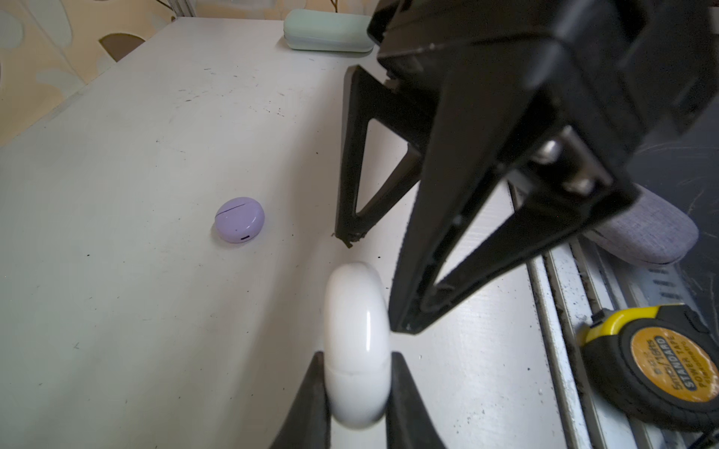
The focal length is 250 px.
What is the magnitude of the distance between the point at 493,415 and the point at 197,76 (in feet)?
2.029

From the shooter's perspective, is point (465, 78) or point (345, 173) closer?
point (465, 78)

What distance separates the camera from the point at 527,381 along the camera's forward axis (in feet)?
0.634

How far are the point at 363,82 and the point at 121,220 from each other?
0.330 m

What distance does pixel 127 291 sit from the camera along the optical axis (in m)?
0.240

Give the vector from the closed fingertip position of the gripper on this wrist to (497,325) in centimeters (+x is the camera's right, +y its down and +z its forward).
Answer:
(12.0, 3.1, 12.2)

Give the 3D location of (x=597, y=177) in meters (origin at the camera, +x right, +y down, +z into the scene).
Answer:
(0.060, -0.011, 0.063)

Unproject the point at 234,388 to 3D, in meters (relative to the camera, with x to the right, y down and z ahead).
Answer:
(-0.097, 0.120, 0.195)

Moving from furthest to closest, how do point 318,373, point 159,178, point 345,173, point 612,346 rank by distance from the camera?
point 159,178, point 612,346, point 345,173, point 318,373

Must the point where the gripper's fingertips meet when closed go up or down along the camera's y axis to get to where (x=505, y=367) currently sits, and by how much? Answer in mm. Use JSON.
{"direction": "down", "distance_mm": 56}

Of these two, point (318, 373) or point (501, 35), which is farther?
point (318, 373)

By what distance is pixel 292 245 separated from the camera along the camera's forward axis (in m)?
0.263

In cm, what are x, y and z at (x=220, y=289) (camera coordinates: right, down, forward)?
(-13.2, 5.9, 23.8)

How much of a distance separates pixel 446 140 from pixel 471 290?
0.173 ft

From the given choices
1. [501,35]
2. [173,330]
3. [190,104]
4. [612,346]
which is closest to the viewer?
[501,35]

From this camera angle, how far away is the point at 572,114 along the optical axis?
0.154 ft

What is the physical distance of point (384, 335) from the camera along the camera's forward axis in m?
0.075

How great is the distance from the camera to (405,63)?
0.085 metres

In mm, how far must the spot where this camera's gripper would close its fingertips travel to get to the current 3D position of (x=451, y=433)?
139

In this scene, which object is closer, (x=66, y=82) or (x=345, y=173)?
(x=345, y=173)

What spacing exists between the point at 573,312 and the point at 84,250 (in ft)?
1.582

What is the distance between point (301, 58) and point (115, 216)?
1.278 ft

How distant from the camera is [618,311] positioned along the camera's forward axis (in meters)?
0.188

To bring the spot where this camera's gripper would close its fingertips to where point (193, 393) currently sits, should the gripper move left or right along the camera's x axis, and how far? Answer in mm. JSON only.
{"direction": "left", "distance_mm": 128}

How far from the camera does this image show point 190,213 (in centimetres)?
28.9

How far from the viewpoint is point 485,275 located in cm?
8.4

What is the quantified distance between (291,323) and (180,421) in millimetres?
97
